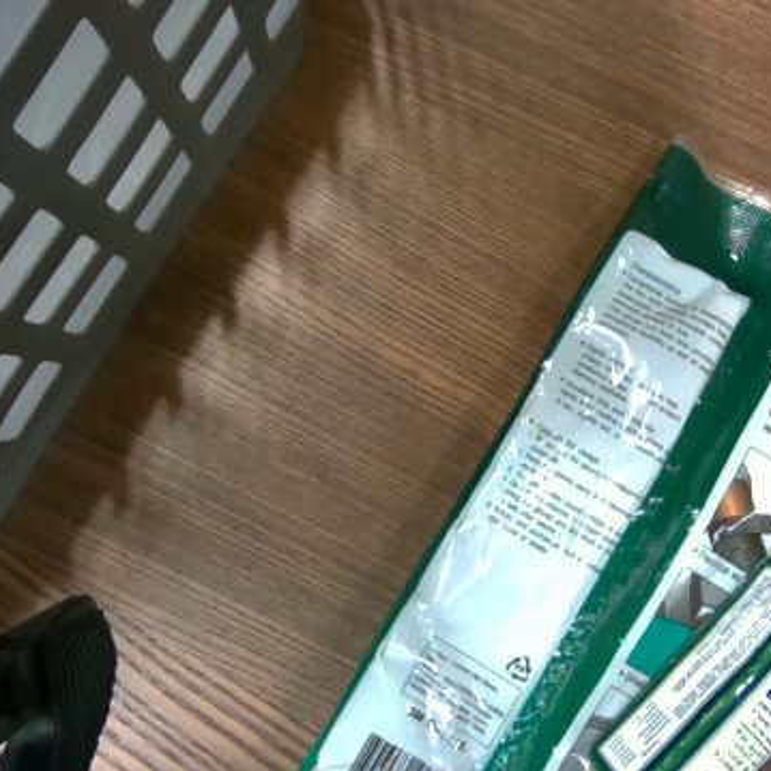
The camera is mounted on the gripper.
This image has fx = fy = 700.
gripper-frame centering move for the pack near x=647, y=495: 5.8 cm to the right, then 6.5 cm down
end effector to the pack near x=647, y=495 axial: 12.7 cm
